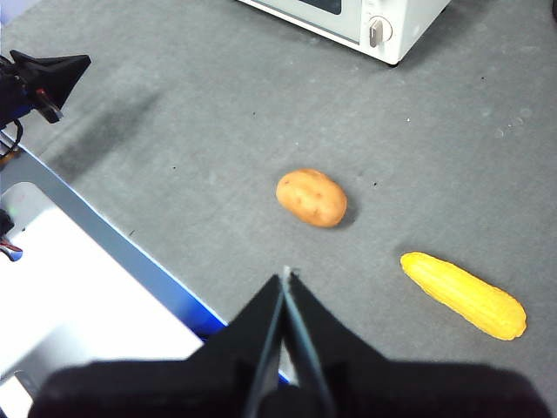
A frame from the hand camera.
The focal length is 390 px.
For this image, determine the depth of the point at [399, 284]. 452 mm.
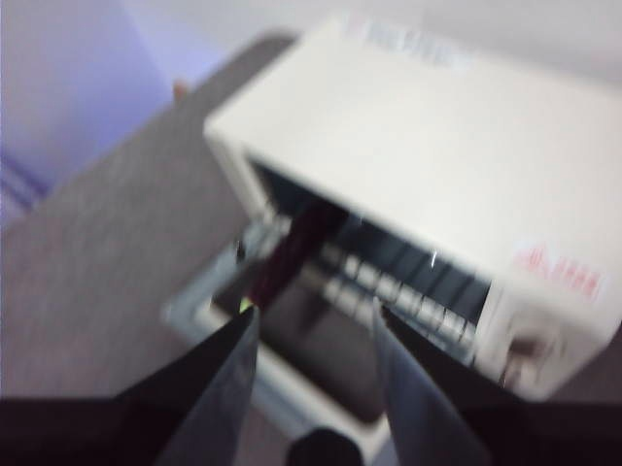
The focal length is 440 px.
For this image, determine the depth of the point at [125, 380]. 498 mm.
